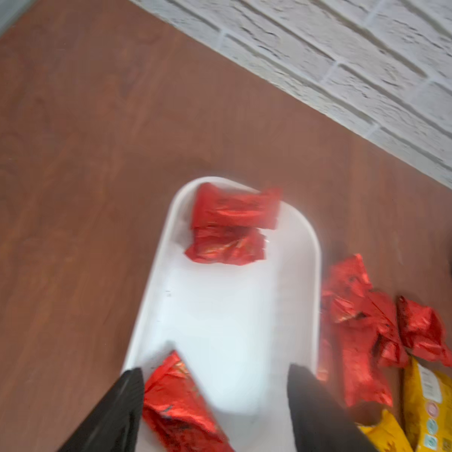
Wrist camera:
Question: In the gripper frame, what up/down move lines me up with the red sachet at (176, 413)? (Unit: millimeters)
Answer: 149 millimeters down

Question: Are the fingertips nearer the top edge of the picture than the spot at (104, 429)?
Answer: yes

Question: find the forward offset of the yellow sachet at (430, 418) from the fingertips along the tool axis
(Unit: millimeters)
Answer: 103 millimeters

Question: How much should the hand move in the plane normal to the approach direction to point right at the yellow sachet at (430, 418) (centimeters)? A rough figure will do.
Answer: 24 centimeters right, 22 centimeters down

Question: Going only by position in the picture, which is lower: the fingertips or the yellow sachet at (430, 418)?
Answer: the yellow sachet at (430, 418)

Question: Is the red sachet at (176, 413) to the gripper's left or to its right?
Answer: left

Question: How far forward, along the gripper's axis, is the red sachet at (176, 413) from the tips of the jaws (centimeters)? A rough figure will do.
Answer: 7 centimeters

